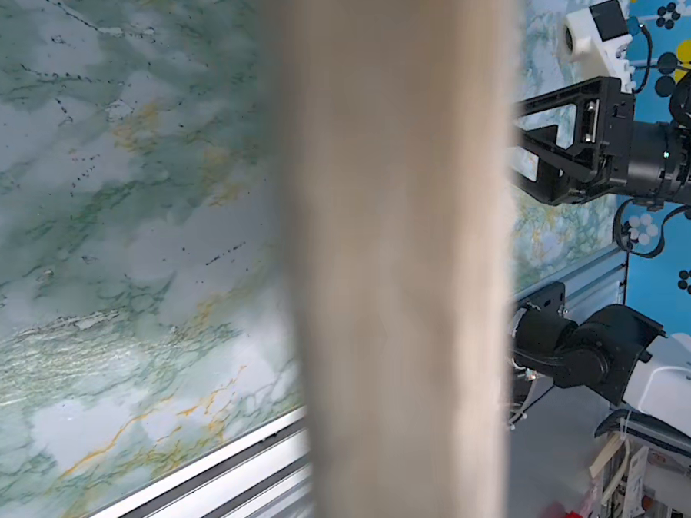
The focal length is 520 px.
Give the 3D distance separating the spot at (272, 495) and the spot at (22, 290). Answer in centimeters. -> 21.9 centimeters
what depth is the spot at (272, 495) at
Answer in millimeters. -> 400 millimeters
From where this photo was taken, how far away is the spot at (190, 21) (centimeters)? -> 29.8 centimeters
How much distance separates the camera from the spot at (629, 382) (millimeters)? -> 433 millimeters
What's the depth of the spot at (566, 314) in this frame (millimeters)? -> 658 millimeters
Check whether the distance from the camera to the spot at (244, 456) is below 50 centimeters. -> yes
